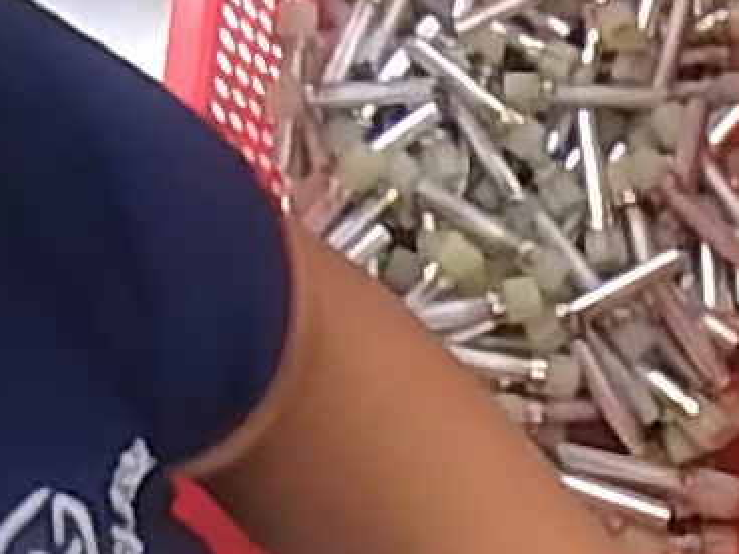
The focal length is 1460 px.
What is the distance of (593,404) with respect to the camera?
80.4 cm

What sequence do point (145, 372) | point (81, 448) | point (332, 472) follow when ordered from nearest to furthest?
point (81, 448) → point (145, 372) → point (332, 472)

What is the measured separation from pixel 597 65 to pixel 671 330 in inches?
6.40

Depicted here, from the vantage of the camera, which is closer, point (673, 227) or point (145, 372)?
point (145, 372)

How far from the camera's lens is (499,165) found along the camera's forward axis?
826 mm

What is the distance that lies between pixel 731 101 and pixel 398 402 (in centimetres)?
44.8

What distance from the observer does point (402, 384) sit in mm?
484

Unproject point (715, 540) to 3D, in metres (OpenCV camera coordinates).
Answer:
(0.186, 0.141, 0.787)

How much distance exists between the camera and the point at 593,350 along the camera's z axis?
0.800 metres

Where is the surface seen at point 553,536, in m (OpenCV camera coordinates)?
(0.059, 0.083, 0.474)

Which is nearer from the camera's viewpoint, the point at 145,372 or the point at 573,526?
the point at 145,372

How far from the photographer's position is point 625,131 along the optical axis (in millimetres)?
841

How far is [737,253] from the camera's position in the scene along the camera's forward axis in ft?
2.623

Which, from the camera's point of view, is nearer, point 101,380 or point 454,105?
point 101,380

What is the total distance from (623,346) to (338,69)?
0.731ft

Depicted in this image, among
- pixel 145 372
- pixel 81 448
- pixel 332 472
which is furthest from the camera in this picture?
pixel 332 472

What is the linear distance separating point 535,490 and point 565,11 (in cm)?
44.6

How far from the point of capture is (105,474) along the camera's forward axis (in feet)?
1.062

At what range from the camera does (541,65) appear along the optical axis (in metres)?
0.837

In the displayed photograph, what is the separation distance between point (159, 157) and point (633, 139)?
469 mm

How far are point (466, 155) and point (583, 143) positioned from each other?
0.069 metres

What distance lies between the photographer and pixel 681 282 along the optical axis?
804mm

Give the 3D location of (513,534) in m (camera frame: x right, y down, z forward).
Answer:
(0.046, 0.082, 0.472)
